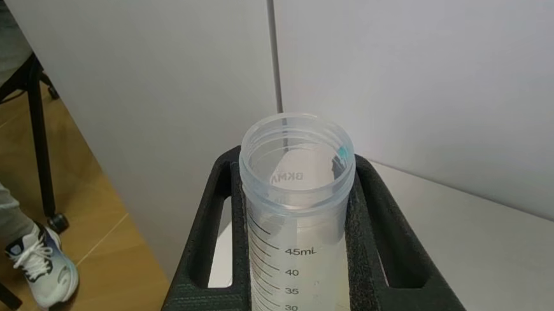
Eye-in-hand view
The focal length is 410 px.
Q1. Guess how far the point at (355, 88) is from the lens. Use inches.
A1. It's 12.0 inches away.

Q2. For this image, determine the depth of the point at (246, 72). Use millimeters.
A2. Looks like 360 millimeters.

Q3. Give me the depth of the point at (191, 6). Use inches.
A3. Around 13.6 inches.

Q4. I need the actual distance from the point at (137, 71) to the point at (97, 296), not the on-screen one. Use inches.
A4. They're about 35.5 inches apart.

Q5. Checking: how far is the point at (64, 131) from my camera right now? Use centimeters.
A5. Depth: 167.1 centimeters.

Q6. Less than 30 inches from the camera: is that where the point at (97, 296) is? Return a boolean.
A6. false

